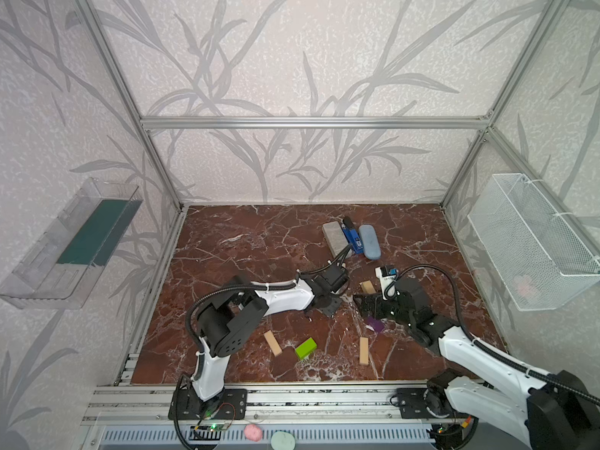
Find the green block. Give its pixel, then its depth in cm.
(303, 350), 82.9 cm
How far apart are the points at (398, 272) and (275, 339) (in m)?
0.418
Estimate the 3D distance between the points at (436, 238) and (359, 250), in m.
0.328
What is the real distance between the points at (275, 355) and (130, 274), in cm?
56.1
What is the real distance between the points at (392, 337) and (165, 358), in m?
0.691
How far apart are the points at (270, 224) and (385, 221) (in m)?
0.486
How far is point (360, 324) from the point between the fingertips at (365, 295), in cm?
10.7
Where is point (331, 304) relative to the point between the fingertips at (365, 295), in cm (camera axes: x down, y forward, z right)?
2.3, -2.3, -10.9
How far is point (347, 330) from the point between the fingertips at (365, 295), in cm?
12.8
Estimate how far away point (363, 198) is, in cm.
127.1
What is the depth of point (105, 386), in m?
0.814
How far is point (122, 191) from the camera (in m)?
0.896
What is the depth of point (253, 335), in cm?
87.5
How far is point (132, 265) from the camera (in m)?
0.963
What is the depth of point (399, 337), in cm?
87.4
